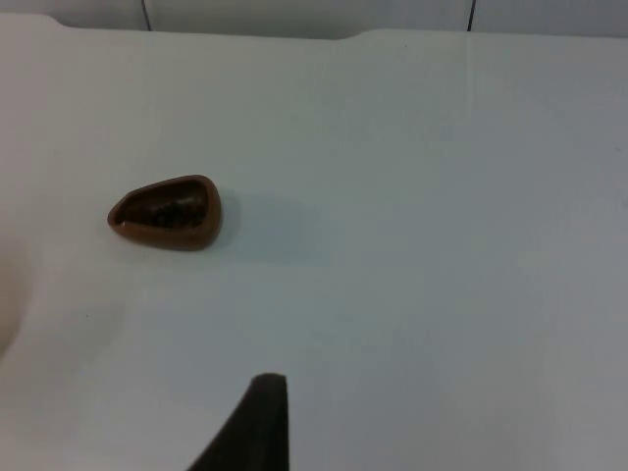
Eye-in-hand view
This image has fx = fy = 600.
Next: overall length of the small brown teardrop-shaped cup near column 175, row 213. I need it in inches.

3.7 in.

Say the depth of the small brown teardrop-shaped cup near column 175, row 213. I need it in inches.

20.7 in.

